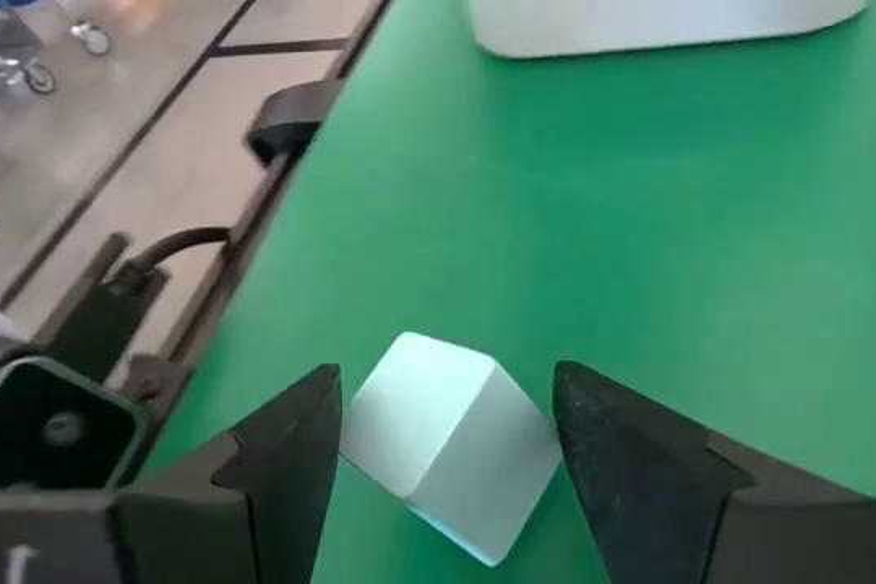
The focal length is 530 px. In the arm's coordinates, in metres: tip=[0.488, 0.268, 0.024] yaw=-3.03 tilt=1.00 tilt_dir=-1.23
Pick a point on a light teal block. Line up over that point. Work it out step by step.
Light teal block: pixel (443, 442)
Where the gripper would land: (444, 384)
Offset right in the image: about 0.002 m
Offset up in the image: about -0.016 m
Image right, in the arm's axes = (cos(yaw), sin(yaw)) = (cos(-3.03), sin(-3.03)) = (-0.994, -0.111)
Image up, in the arm's axes = (-sin(yaw), cos(yaw)) = (0.111, -0.994)
Move = offset right * image right + offset up * image up = 0.002 * (-0.994, -0.111) + (-0.016) * (0.111, -0.994) = (-0.004, 0.016) m
Goal = tip + move = (0.488, 0.268) + (-0.004, 0.016) = (0.484, 0.284) m
Length of the move = sqrt((-0.004)^2 + 0.016^2) = 0.016 m
Lined up before moving (within 0.02 m)? 0.016 < 0.02, so yes
